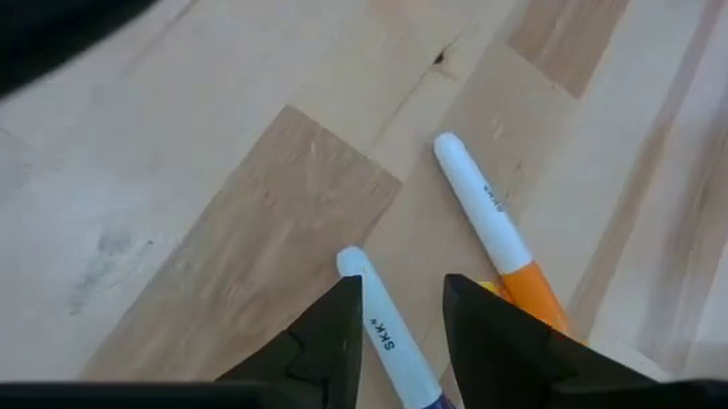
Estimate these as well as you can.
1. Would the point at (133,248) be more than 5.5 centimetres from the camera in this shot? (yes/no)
yes
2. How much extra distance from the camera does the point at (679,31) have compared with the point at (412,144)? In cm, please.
roughly 4.8 centimetres
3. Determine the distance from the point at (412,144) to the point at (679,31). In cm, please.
roughly 14.8 centimetres
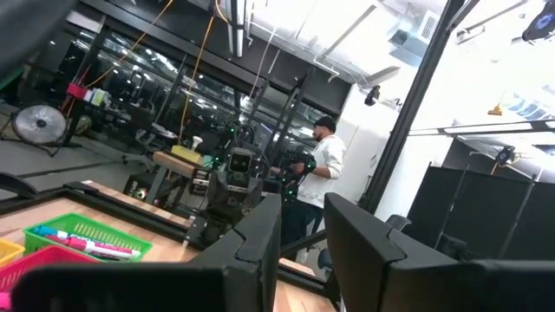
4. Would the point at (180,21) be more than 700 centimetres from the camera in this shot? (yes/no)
no
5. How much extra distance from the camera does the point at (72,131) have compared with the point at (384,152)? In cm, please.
roughly 326.7 centimetres
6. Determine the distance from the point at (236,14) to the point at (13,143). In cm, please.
roughly 303.4 centimetres
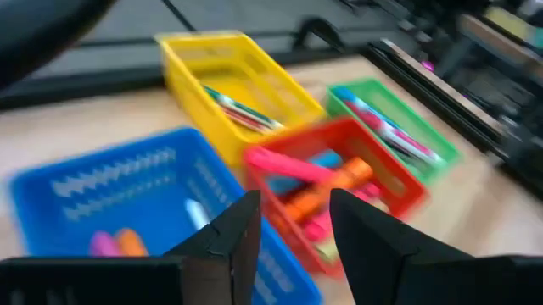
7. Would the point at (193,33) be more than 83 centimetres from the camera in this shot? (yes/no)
yes
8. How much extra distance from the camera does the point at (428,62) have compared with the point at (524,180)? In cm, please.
roughly 159.9 centimetres
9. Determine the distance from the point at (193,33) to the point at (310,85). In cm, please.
roughly 192.8 centimetres
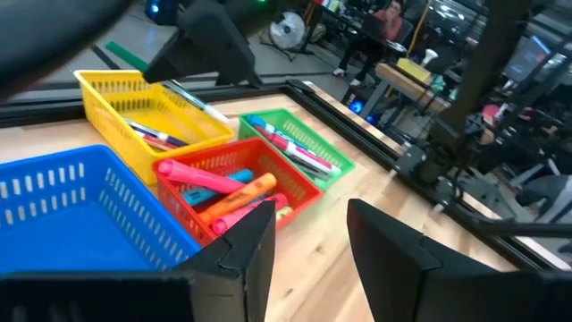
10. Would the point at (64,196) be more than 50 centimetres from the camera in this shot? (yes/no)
no
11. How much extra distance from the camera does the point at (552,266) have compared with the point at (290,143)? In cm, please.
roughly 16.2 centimetres
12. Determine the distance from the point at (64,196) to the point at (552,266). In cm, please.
roughly 77.6 centimetres
